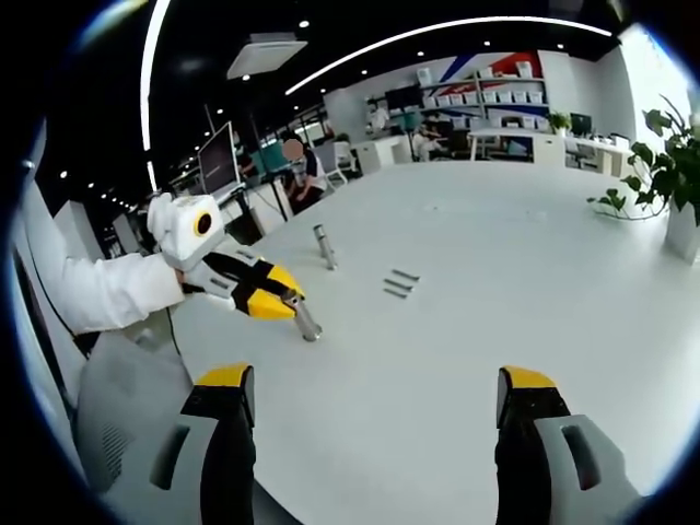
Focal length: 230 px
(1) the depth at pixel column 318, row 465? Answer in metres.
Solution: 0.148 metres.
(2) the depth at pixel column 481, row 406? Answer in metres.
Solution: 0.160 metres.
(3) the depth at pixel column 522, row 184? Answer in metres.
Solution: 0.551 metres.
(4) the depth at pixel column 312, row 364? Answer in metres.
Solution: 0.251 metres.
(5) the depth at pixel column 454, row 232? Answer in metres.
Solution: 0.416 metres.
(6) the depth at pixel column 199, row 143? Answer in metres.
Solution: 3.372 metres.
